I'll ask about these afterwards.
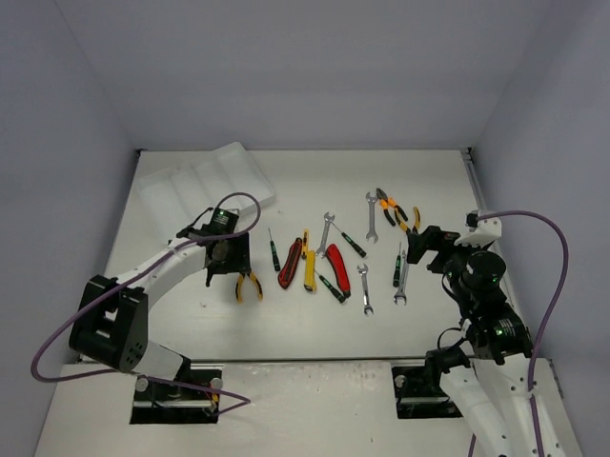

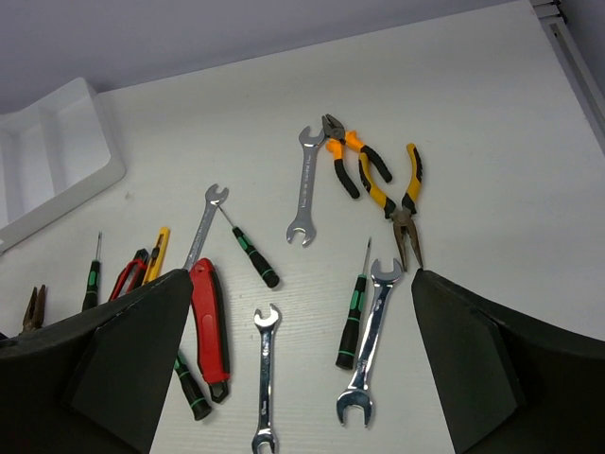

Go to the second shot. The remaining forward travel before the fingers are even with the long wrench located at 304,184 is 0.273 m.
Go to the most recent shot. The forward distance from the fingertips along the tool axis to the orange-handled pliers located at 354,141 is 0.316 m.
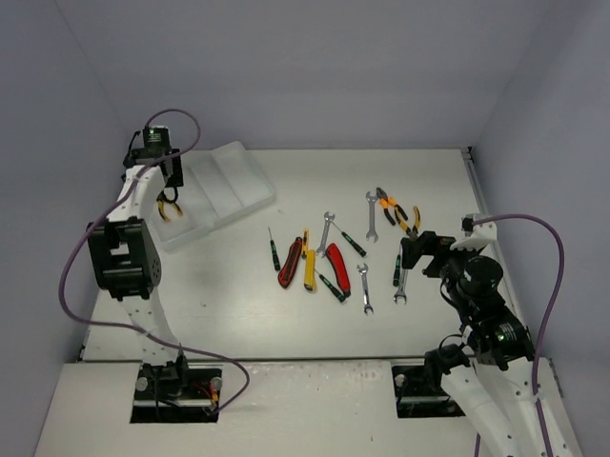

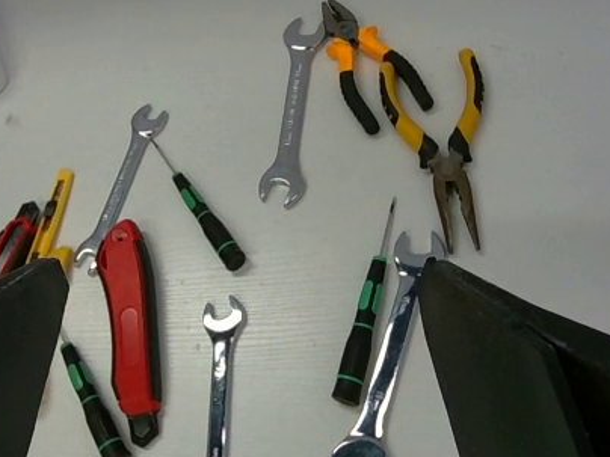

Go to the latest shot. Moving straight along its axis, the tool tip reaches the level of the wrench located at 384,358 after 0.081 m.
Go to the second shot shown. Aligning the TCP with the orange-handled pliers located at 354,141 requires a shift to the right.
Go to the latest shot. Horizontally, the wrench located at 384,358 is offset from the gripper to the right.
